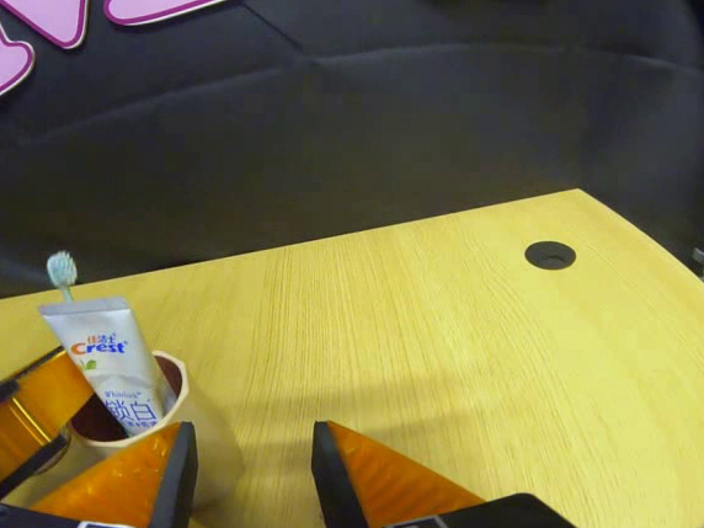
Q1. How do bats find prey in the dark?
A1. Mostly by echolocation

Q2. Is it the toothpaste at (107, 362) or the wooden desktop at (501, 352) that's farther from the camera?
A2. The wooden desktop

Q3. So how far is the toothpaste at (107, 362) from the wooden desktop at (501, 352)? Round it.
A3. 26 cm

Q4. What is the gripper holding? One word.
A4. Nothing

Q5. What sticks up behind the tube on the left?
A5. It is a toothbrush with a pale bristled head.

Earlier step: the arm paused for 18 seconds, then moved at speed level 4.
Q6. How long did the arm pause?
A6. The arm paused for 18 seconds.

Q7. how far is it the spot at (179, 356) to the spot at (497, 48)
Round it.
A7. 49 cm

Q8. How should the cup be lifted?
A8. Grip it gently by its sides and keep it upright so its contents don't tip out.

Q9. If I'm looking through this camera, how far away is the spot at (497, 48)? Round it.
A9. 35 cm

